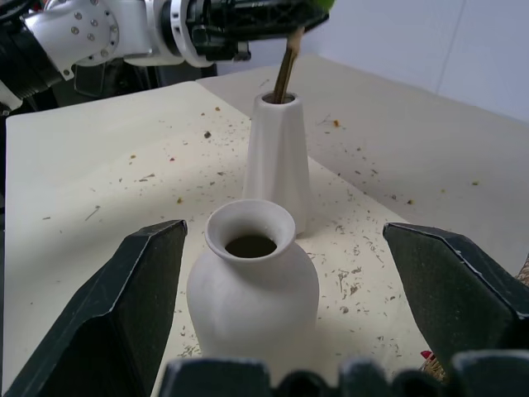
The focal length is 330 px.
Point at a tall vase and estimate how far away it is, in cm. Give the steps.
Location: (279, 157)
Endpoints: (246, 163), (307, 163)
Span in pixels = 307 - 246 = 61 px
Real span ≈ 6.0 cm
Distance = focal length * real span / span in pixels = 330 * 6.0 / 61 = 32.5 cm
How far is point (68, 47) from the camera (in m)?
0.255
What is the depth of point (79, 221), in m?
0.379
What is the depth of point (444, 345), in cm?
7.5
